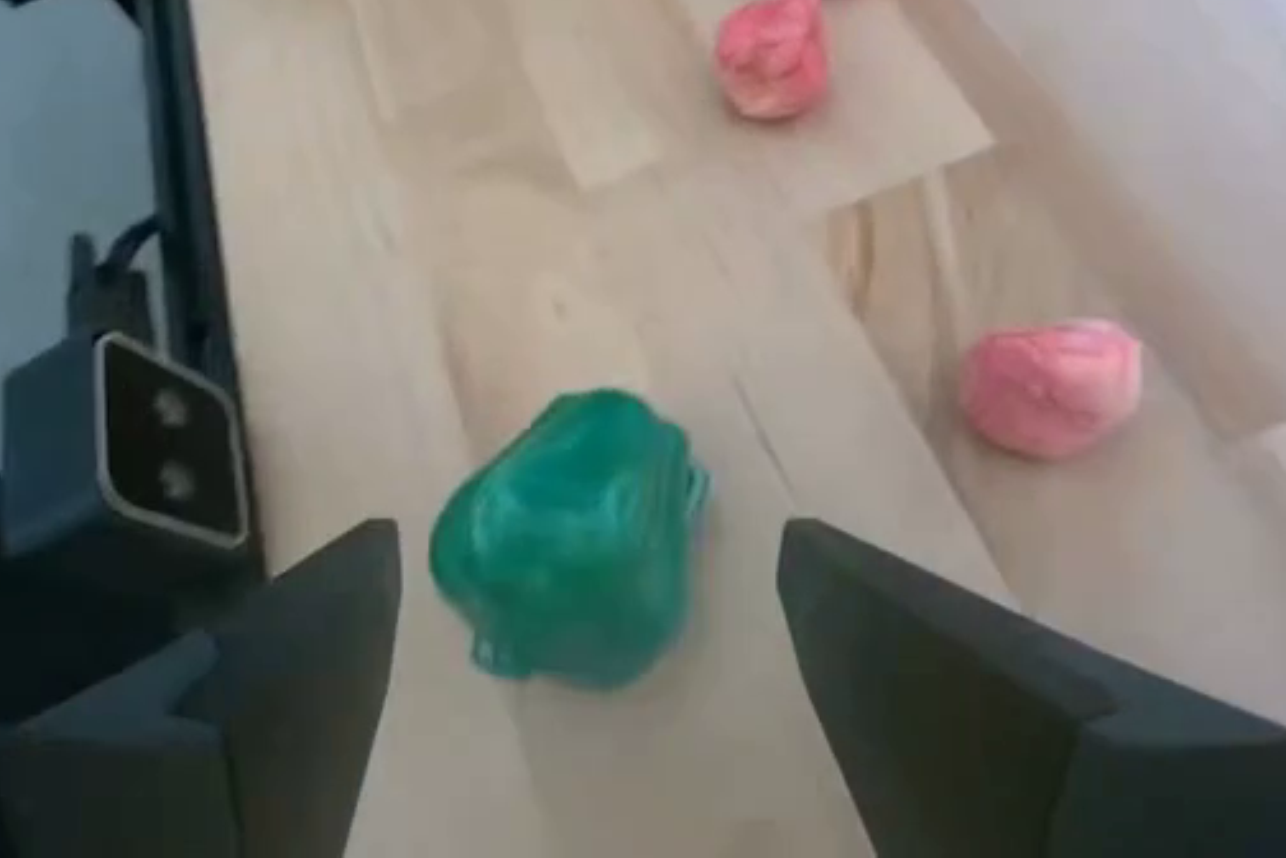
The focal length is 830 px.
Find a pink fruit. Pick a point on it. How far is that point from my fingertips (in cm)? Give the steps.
Where the fingertips would meet: pixel (604, 541), depth ~ 10.9 cm
Pink fruit: pixel (1049, 376), depth ~ 14.7 cm
Forward = object depth - fingertip depth = 14.7 - 10.9 = 3.8 cm
Right of the fingertips ~ 8.4 cm
Down from the fingertips ~ -2.3 cm
Straight-line distance = sqrt(forward**2 + right**2 + down**2) = sqrt(3.8**2 + 8.4**2 + (-2.3)**2) = 9.5 cm
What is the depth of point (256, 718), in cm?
6.1
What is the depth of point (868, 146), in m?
0.195
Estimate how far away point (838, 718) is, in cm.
9.2
